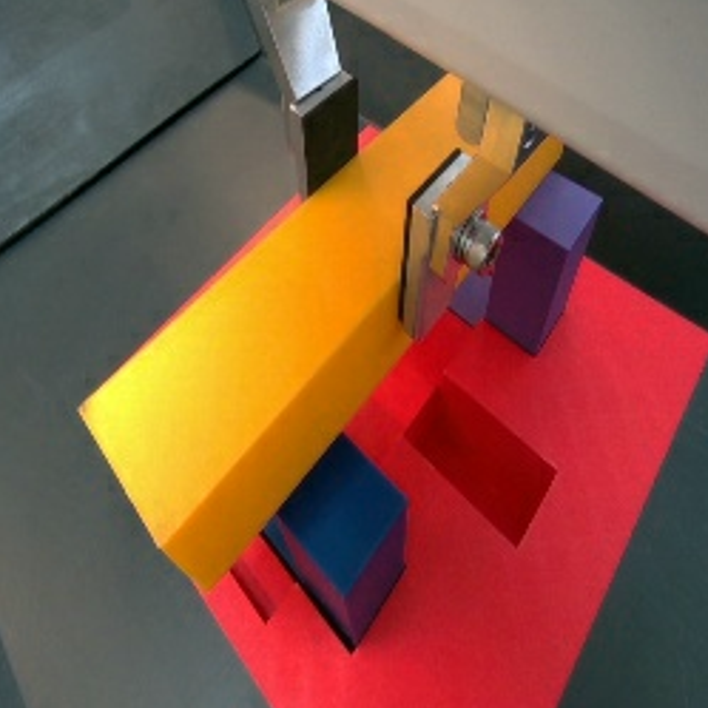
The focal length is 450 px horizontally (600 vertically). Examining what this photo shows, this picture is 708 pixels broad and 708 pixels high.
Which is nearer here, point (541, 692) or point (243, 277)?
point (243, 277)

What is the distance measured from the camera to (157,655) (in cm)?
22.3

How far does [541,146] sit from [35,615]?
0.996ft

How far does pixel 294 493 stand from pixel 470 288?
0.522ft

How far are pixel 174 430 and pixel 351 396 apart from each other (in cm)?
4.8

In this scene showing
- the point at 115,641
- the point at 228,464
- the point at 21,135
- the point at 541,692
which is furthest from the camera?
the point at 21,135

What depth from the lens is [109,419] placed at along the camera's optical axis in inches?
4.14

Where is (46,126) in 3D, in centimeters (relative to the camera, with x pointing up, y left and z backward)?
(15.0, 26.9, -38.3)

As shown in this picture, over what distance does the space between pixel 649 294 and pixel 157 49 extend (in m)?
0.453

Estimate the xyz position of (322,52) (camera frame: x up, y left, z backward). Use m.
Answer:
(0.064, 0.009, -0.125)

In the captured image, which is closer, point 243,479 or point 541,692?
point 243,479

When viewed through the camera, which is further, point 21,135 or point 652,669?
point 21,135

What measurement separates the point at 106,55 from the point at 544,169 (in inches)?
16.05

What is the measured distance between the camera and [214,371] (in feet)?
0.364

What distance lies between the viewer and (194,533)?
9.8cm

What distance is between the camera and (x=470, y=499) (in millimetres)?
238

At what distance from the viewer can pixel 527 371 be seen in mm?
219

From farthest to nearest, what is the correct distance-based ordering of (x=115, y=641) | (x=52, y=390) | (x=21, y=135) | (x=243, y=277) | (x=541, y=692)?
(x=21, y=135)
(x=52, y=390)
(x=115, y=641)
(x=541, y=692)
(x=243, y=277)

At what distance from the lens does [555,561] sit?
0.584 feet

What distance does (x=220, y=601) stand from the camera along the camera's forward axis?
0.180 m

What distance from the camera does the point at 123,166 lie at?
1.344 feet

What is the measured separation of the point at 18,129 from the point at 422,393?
38.6 cm

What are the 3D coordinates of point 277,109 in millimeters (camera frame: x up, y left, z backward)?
(180, 75, -432)
